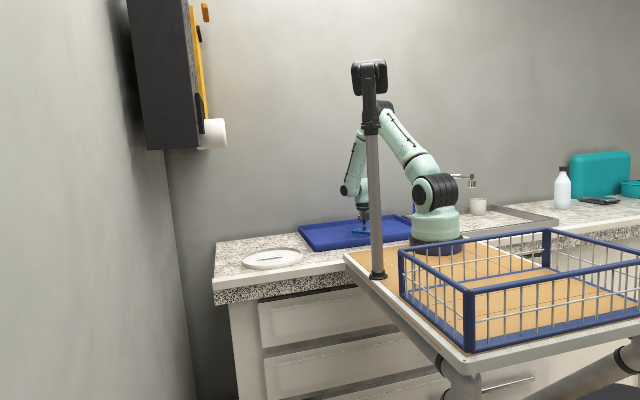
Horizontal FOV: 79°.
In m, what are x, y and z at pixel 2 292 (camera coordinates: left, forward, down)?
(0.366, 0.444, 0.107)

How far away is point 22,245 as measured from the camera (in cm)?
49.7

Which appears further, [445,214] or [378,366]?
[378,366]

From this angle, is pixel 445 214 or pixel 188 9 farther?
pixel 188 9

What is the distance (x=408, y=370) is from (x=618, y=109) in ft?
6.628

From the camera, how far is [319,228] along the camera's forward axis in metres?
1.928

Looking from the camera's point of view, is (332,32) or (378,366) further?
(332,32)

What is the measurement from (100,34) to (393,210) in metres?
1.503

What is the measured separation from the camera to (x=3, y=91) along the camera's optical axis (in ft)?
1.615

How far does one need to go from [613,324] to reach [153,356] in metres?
1.139

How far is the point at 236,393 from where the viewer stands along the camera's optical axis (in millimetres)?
1966

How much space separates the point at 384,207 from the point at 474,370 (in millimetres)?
1391

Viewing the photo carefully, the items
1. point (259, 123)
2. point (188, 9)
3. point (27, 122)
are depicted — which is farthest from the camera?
point (259, 123)

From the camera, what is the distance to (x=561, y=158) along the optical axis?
224.8 cm

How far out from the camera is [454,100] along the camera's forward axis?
2.033m

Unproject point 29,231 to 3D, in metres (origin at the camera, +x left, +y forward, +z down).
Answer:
(0.390, 0.518, 0.042)

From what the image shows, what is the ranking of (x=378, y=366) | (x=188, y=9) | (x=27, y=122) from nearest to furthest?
1. (x=27, y=122)
2. (x=188, y=9)
3. (x=378, y=366)

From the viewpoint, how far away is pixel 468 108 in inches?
81.06

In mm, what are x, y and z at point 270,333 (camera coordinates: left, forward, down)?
(175, 1364, 472)

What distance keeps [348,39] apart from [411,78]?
377 mm

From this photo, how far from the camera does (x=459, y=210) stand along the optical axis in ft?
6.700

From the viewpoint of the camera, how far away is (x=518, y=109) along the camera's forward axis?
2.133 metres

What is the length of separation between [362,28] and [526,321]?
1.557 meters
